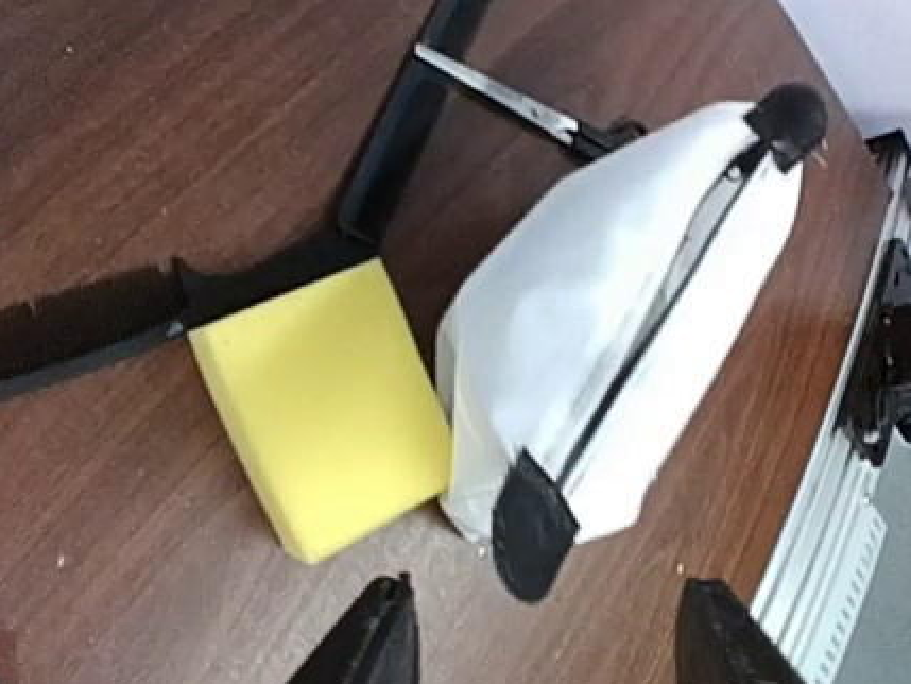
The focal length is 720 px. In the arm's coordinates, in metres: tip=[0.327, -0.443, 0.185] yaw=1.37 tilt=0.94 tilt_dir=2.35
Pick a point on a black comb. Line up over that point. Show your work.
Black comb: at (62, 336)
Going straight down, the gripper lands at: (246, 509)
Gap right in the image ≈ -0.071 m
Gap up in the image ≈ 0.051 m
Image right, in the arm's axes = (cos(yaw), sin(yaw)) = (cos(1.37), sin(1.37)) = (0.199, 0.980)
Image up, in the arm's axes = (-sin(yaw), cos(yaw)) = (-0.980, 0.199)
Move = gap right × image right + gap up × image up = -0.071 × (0.199, 0.980) + 0.051 × (-0.980, 0.199) = (-0.064, -0.059) m
New position = tip + move = (0.327, -0.443) + (-0.064, -0.059) = (0.263, -0.502) m
Distance to move = √((-0.064)² + (-0.059)²) = 0.087 m
Lined up to begin with (within 0.02 m)? 0.087 ≥ 0.02, so no
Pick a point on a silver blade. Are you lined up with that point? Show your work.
Silver blade: at (548, 120)
Going straight down, the gripper lands at: (246, 509)
Gap right in the image ≈ 0.126 m
Gap up in the image ≈ 0.184 m
Image right, in the arm's axes = (cos(yaw), sin(yaw)) = (cos(1.37), sin(1.37)) = (0.199, 0.980)
Image up, in the arm's axes = (-sin(yaw), cos(yaw)) = (-0.980, 0.199)
Move = gap right × image right + gap up × image up = 0.126 × (0.199, 0.980) + 0.184 × (-0.980, 0.199) = (-0.155, 0.160) m
New position = tip + move = (0.327, -0.443) + (-0.155, 0.160) = (0.172, -0.283) m
Distance to move = √((-0.155)² + 0.160²) = 0.223 m
Lined up (within 0.02 m)? 0.223 ≥ 0.02, so no
